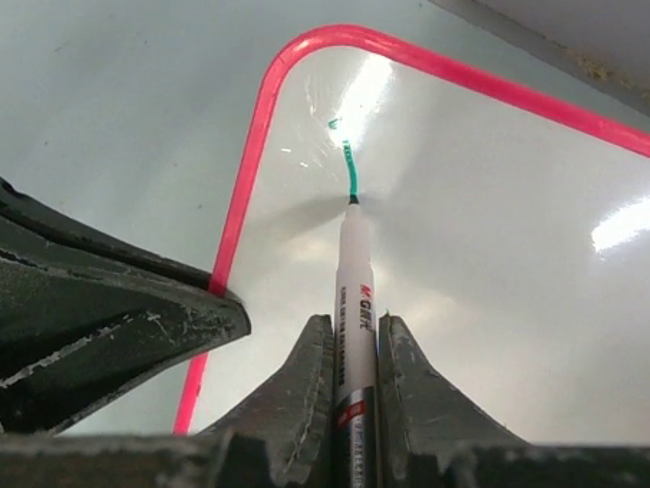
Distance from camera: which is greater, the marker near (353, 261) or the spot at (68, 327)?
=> The spot at (68, 327) is the farther one.
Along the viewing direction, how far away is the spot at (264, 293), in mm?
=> 208 mm or so.
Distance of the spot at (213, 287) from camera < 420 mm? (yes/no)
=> Yes
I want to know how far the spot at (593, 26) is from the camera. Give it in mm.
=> Somewhere near 442 mm.
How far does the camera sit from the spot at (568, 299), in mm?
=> Roughly 191 mm.
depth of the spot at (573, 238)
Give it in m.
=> It's roughly 0.183 m from the lens.
